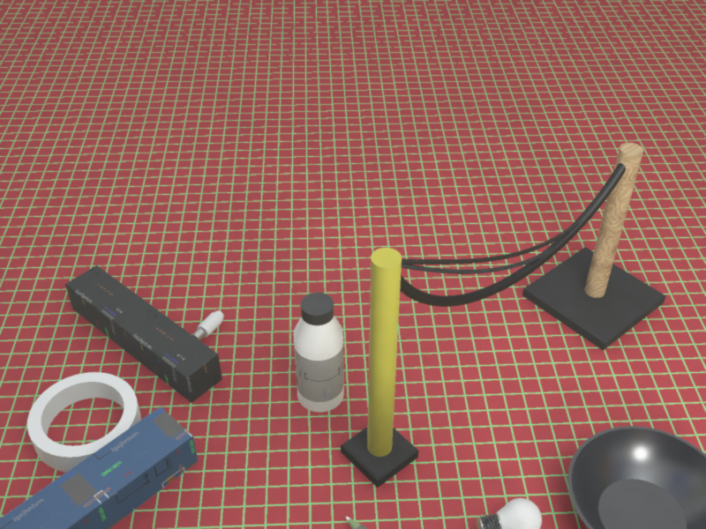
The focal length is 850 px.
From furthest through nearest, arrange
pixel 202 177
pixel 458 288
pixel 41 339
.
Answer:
pixel 202 177
pixel 458 288
pixel 41 339

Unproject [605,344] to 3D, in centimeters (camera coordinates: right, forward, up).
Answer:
(26.2, 88.3, -8.3)

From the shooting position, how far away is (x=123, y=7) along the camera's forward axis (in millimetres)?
1505

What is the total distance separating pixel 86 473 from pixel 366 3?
41.35 inches

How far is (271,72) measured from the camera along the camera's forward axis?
133.1 centimetres

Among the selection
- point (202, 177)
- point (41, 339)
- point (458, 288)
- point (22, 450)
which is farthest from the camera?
point (202, 177)

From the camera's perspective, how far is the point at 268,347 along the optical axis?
894 mm

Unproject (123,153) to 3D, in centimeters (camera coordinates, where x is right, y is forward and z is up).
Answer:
(-31.4, 116.3, 15.1)

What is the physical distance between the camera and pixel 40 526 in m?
0.69

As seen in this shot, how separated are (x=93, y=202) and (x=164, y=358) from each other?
337 mm

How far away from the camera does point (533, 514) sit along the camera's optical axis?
27.96 inches

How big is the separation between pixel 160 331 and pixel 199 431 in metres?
0.11

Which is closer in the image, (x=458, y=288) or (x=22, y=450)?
(x=22, y=450)

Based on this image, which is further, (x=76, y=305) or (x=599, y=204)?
(x=76, y=305)

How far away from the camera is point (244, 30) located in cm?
143.9

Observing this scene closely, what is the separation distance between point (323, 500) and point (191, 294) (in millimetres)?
308

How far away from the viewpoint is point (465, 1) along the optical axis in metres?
1.52

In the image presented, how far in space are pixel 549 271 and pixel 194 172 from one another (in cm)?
48.2

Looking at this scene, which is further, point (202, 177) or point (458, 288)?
point (202, 177)

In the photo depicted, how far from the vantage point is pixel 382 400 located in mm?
721

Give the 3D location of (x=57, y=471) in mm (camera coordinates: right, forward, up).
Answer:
(-270, 779, -189)

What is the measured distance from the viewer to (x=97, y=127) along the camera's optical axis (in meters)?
1.21

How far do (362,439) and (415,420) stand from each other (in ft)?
0.21
